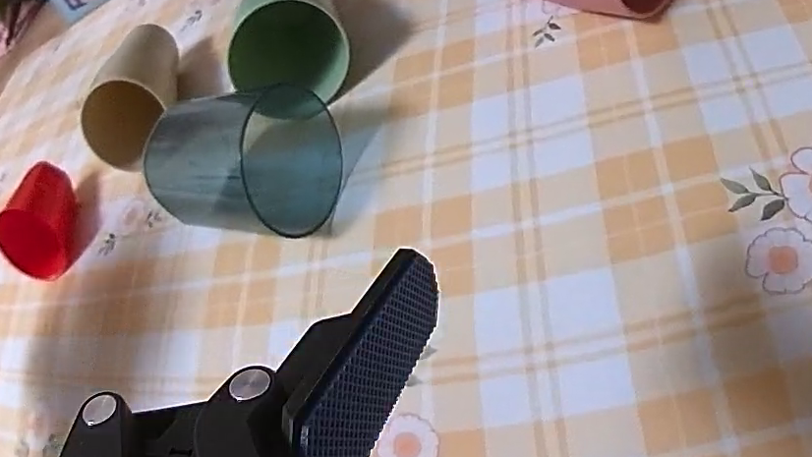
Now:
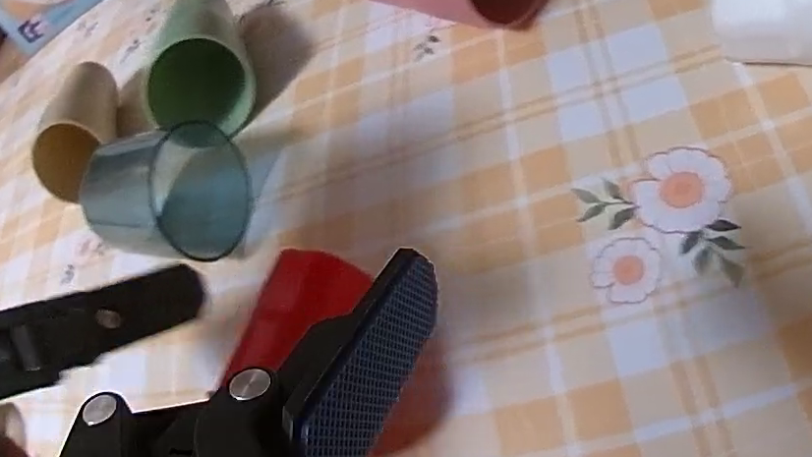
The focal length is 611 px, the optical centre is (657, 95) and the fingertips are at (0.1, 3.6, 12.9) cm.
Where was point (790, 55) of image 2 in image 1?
out of view
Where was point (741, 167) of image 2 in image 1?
out of view
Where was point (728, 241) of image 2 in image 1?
out of view
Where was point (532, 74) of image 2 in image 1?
[668, 65]
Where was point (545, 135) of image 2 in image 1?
[687, 124]
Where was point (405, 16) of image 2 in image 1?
[519, 2]
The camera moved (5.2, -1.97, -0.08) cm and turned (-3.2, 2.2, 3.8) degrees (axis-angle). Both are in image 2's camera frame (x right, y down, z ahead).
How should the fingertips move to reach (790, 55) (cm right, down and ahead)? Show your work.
Same point in image 1: out of view, so can't triangulate
Depth ≈ 24.5 cm
Right of the camera = (x − centre x) × depth ÷ focal length = (790 − 657) × 24.5 ÷ 611 = 5.3 cm
Down from the camera = (y − centre y) × depth ÷ focal length = (55 − 95) × 24.5 ÷ 611 = -1.6 cm
From the fingertips = (right, down, depth) − fingertips = (5.3, -1.6, 24.5) − (0.1, 3.6, 12.9) = (5.2, -5.2, 11.6) cm
If I closed now, would that point be between the fingertips? no
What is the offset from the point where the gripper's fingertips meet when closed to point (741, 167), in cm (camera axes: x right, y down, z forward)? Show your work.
Same point in image 1: out of view, so can't triangulate
Depth ≈ 24.0 cm
Right of the camera = (x − centre x) × depth ÷ focal length = (741 − 657) × 24.0 ÷ 611 = 3.3 cm
Down from the camera = (y − centre y) × depth ÷ focal length = (167 − 95) × 24.0 ÷ 611 = 2.8 cm
From the fingertips = (right, down, depth) − fingertips = (3.3, 2.8, 24.0) − (0.1, 3.6, 12.9) = (3.2, -0.8, 11.1) cm
If I closed now, would that point be between the fingertips? no
